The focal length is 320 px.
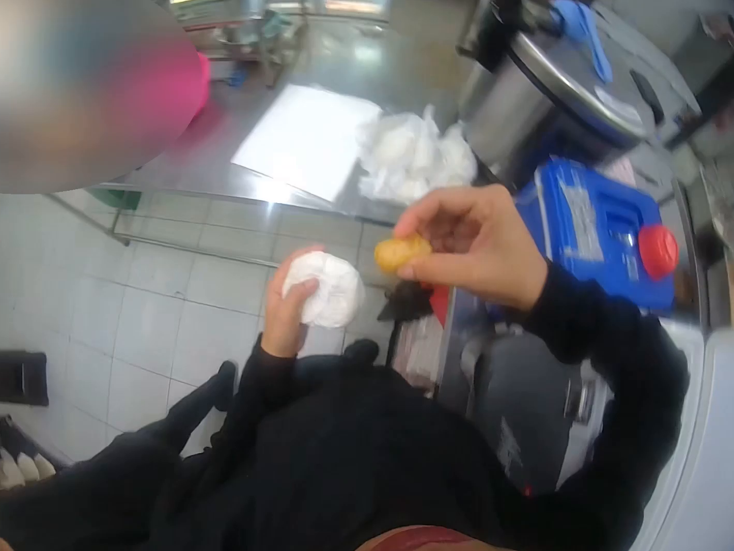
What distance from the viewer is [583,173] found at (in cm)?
39.3

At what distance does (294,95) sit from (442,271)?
2.302ft

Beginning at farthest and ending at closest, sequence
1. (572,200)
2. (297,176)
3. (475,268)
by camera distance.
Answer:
(297,176) > (572,200) > (475,268)

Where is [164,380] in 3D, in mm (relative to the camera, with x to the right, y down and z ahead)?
(-968, 513, 1248)

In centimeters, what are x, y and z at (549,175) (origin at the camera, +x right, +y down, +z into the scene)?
(27.2, -14.5, 39.6)

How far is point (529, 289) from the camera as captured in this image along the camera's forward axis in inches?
7.33

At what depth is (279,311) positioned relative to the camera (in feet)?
1.103

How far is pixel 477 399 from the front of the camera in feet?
1.773

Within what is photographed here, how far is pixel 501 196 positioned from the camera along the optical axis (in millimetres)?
187

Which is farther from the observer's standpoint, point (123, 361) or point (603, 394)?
point (123, 361)

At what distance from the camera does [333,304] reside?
333mm

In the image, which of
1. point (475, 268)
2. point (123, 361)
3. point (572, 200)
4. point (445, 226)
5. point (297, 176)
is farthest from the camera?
point (123, 361)

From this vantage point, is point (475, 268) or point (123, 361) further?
point (123, 361)

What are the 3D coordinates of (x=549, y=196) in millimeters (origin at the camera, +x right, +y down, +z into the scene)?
(265, -111, 393)

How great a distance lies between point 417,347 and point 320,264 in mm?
1010

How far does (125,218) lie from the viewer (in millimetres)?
1339

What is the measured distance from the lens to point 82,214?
114.8cm

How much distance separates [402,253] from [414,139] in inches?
18.19

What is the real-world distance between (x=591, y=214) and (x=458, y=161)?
328mm

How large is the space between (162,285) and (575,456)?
5.461 feet

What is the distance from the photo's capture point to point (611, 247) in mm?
365

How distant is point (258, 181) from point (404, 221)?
531 mm
